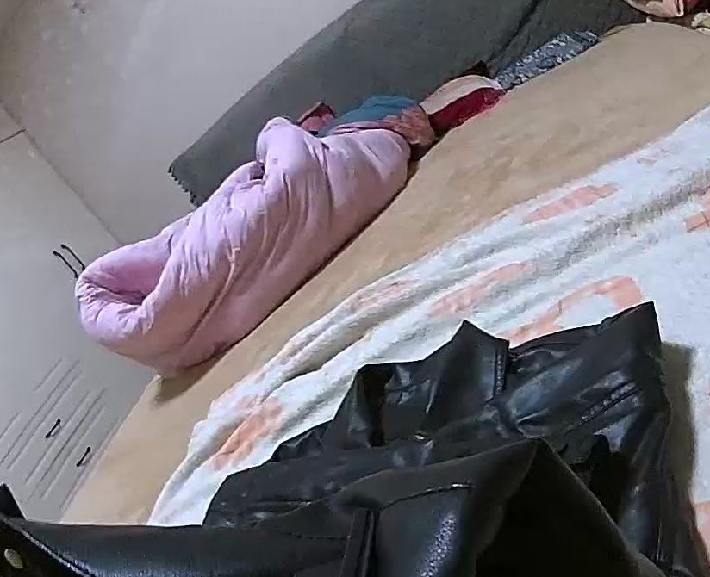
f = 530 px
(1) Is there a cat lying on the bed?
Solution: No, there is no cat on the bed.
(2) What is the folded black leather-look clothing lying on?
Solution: The white and peach blanket
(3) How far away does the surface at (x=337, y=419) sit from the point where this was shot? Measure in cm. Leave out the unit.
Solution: 49.6
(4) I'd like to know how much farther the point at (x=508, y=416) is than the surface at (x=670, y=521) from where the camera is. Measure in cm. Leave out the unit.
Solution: 13.2
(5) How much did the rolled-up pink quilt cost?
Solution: Can't tell from the photo
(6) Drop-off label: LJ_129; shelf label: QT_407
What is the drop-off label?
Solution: LJ_129
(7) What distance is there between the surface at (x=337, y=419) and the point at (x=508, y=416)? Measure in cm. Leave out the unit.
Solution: 21.3
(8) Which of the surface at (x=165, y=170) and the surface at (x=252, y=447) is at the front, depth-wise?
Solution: surface at (x=252, y=447)
